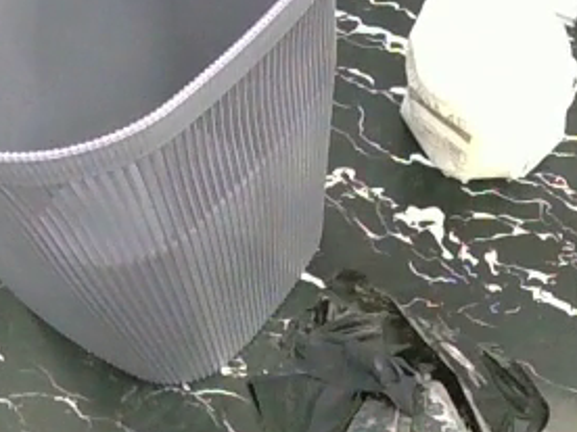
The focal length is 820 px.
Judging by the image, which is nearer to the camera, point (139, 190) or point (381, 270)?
point (139, 190)

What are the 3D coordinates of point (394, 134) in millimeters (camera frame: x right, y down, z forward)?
(91, -69, 696)

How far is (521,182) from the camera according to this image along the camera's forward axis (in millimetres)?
662

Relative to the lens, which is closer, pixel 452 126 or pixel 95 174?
pixel 95 174

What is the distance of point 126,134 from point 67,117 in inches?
13.60

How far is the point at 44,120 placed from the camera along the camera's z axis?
2.075ft

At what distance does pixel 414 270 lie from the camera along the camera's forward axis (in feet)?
2.051

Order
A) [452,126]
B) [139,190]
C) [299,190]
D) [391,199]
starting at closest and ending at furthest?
[139,190]
[299,190]
[452,126]
[391,199]

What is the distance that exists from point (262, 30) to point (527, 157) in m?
0.355

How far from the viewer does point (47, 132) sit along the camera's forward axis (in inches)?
25.19

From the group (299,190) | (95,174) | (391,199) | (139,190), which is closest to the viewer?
(95,174)

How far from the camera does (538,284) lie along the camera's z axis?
2.004 ft

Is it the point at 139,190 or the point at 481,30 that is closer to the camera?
the point at 139,190

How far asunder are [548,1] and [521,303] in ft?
1.136

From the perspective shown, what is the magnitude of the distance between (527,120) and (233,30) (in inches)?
8.82

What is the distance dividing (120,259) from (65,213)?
0.050 m

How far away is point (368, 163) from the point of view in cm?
68.2

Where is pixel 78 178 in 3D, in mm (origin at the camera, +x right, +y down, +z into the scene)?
(-82, -14, 342)

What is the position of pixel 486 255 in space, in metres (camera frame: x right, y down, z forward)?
(0.155, 0.031, 0.628)

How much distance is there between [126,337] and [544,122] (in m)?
0.348

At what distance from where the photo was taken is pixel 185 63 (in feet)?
2.138

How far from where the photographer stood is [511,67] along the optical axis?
614 mm

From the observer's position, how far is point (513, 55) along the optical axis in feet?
2.029
